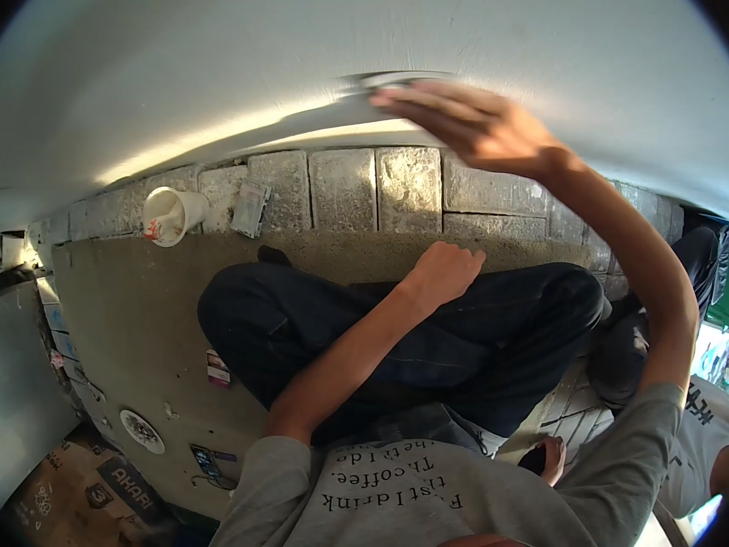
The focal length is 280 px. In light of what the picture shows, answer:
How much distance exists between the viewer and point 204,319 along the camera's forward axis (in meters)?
0.282

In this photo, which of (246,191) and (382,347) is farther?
(246,191)

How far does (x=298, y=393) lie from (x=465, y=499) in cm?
23.5

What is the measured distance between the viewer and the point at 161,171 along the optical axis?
1.391 ft

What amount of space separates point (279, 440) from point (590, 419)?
965 millimetres

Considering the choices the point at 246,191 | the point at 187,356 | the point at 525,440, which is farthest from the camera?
the point at 525,440

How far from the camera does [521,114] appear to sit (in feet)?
0.595

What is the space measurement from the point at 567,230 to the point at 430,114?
1.387ft

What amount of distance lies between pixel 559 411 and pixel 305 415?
723mm

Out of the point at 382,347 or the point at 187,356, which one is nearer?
the point at 382,347

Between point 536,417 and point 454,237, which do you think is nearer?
point 454,237

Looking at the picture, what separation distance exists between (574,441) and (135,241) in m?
1.391

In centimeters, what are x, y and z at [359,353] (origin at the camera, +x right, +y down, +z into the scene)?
(-0.6, 9.5, 32.4)

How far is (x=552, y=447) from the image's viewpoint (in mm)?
520

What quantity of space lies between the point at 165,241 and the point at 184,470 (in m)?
0.873

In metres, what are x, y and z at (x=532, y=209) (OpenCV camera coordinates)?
(0.307, -0.118, 0.436)

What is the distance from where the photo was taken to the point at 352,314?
36.6 cm

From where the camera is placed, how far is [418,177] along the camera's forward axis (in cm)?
42.8

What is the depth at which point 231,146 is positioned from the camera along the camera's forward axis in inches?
15.38

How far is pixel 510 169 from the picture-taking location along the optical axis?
0.223m

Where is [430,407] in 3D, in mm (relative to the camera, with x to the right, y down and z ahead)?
(105, 212, 400)

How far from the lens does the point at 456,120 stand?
0.203 meters

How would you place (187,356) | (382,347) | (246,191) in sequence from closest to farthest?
(382,347) → (246,191) → (187,356)
